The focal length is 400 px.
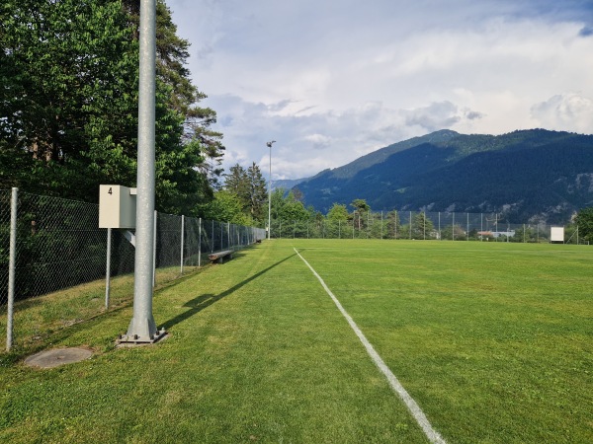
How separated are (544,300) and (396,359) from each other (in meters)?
6.50

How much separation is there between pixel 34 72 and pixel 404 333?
12.6 metres

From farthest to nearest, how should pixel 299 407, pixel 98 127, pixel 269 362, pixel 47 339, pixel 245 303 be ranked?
pixel 98 127, pixel 245 303, pixel 47 339, pixel 269 362, pixel 299 407

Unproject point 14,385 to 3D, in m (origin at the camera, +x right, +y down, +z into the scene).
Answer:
(-2.97, 1.72, 4.22)

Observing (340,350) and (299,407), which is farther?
(340,350)

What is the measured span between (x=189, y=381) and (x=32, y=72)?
1172 cm

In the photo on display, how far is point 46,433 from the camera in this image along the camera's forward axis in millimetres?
3248

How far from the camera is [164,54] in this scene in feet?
87.1

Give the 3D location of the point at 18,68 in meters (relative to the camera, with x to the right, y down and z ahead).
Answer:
(-7.76, -4.29, 11.20)

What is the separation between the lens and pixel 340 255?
2547 cm

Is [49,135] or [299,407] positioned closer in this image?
[299,407]

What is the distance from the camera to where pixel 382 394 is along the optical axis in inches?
158

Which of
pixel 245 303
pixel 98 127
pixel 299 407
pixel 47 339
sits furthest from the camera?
pixel 98 127

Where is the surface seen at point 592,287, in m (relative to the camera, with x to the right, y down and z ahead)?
(8.72, 1.94, 11.83)

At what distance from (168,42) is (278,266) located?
17815mm

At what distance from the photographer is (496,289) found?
11.3 meters

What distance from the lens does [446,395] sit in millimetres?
4012

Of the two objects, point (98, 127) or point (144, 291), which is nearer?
point (144, 291)

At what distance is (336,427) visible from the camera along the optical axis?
3350 millimetres

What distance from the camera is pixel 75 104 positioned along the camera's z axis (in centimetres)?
1282

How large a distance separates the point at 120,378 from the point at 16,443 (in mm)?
1366

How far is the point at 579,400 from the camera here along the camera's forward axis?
12.8ft

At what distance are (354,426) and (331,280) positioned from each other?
31.2 feet
